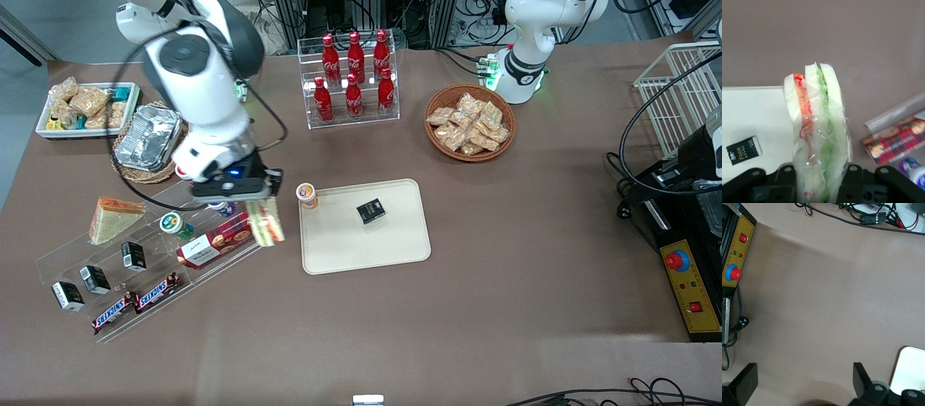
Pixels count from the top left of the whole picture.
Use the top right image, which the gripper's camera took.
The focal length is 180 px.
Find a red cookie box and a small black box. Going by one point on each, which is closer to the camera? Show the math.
Red cookie box: at (914, 131), depth ≈ 40.0 cm
Small black box: at (743, 150), depth ≈ 46.4 cm
Compare the depths: 40.0 < 46.4
Closer to the camera: red cookie box
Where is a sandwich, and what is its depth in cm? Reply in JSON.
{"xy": [816, 129], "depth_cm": 12.2}
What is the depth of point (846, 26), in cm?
52.2
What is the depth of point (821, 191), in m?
0.102
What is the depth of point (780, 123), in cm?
49.9
